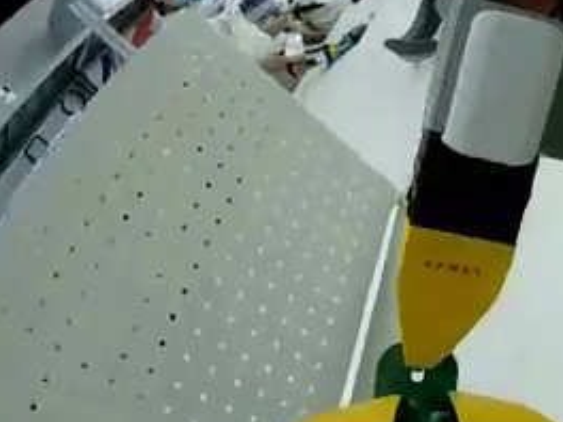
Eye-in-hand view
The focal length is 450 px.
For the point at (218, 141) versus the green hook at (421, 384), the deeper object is the point at (218, 141).
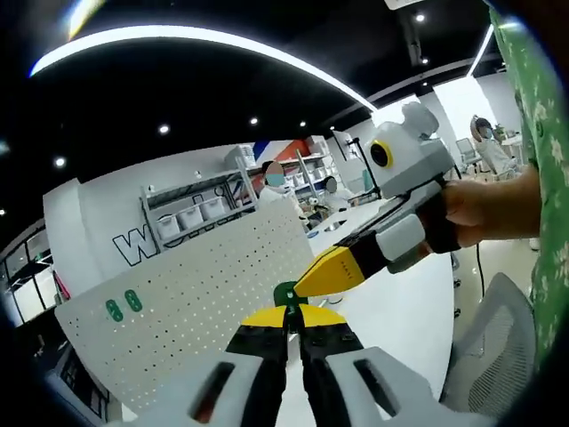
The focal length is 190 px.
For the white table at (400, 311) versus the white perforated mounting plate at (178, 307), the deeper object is the white table.
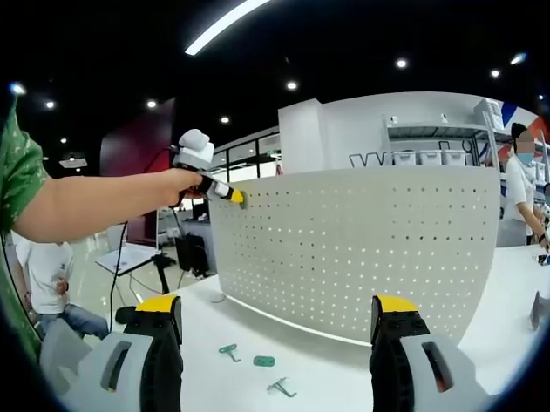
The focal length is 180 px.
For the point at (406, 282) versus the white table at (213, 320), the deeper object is the white table at (213, 320).
